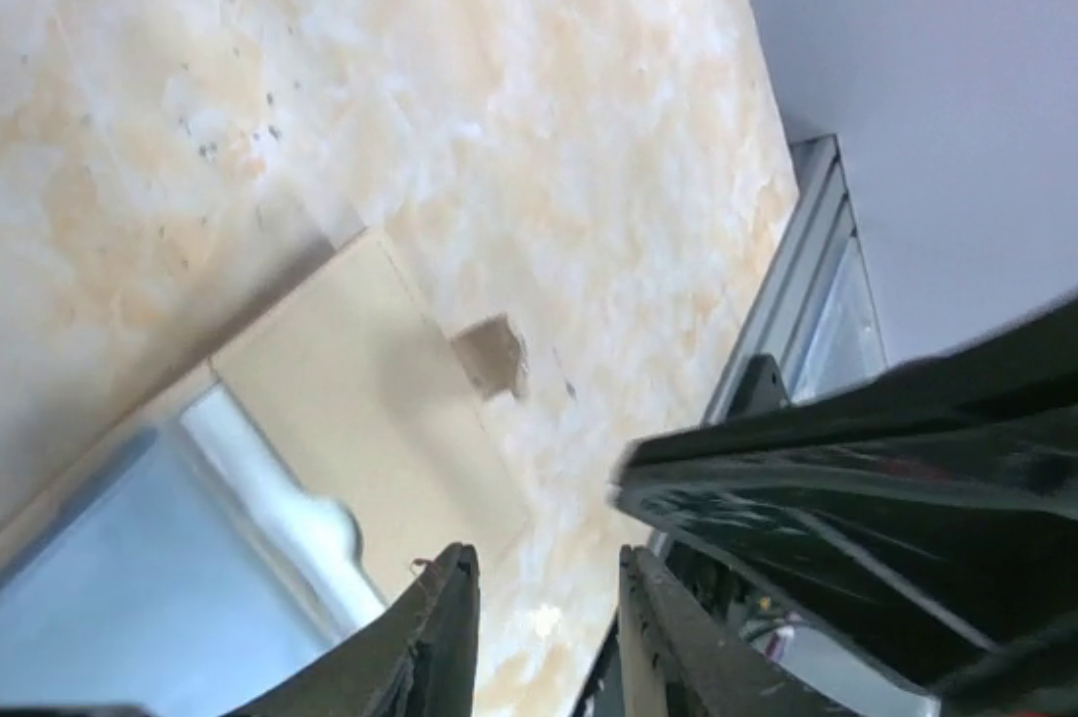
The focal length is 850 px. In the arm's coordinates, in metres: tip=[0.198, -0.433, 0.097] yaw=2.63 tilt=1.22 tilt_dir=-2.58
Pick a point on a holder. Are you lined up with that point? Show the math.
Holder: pixel (134, 592)
Where the gripper would land, going straight down: (259, 557)
Offset right in the picture ≈ -0.030 m
Offset up in the picture ≈ -0.008 m
Picture right, in the arm's axes = (cos(yaw), sin(yaw)) = (cos(2.63), sin(2.63)) = (-0.872, 0.490)
Picture up, in the arm's axes = (-sin(yaw), cos(yaw)) = (-0.490, -0.872)
Move = offset right × picture right + offset up × picture up = -0.030 × (-0.872, 0.490) + (-0.008) × (-0.490, -0.872) = (0.030, -0.008) m
Target = tip + move = (0.198, -0.433) + (0.030, -0.008) = (0.228, -0.441) m
Distance to move = √(0.030² + (-0.008)²) = 0.031 m
Lined up (within 0.02 m)? 0.031 ≥ 0.02, so no
